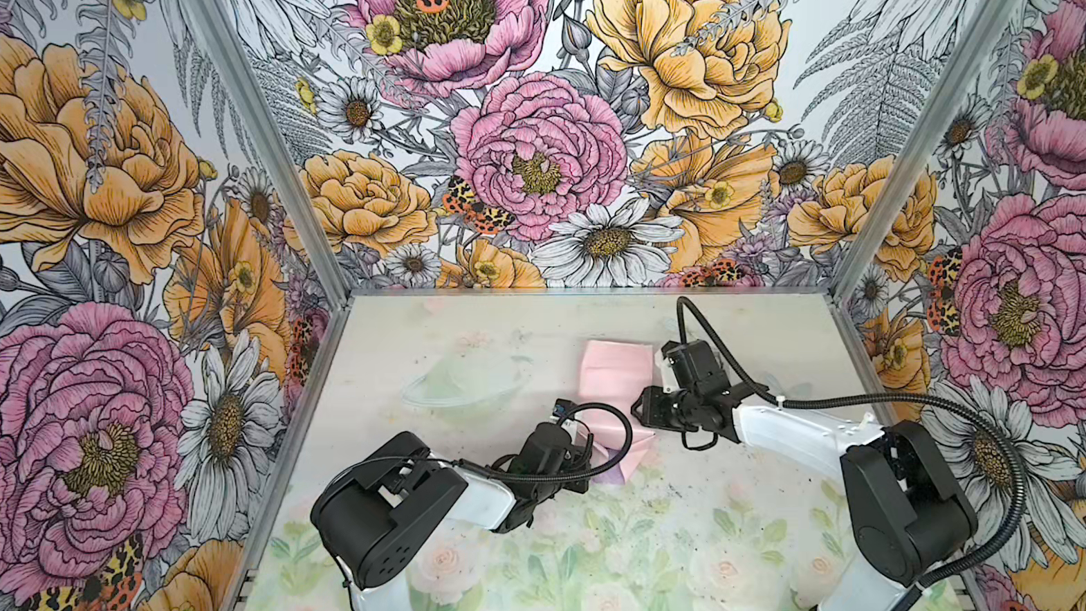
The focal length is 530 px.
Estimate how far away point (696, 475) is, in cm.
95.1
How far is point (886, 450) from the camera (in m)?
0.526
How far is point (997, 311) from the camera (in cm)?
83.5
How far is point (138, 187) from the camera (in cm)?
69.5
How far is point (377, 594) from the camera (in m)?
0.546
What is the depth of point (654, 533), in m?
0.878
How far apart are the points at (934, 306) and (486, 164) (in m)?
0.892
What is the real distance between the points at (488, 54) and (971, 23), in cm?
78.6
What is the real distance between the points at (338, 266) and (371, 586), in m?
0.920
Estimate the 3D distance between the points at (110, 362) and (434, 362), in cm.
55.4
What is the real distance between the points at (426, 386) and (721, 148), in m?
0.753
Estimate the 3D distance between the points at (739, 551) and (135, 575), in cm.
86.4
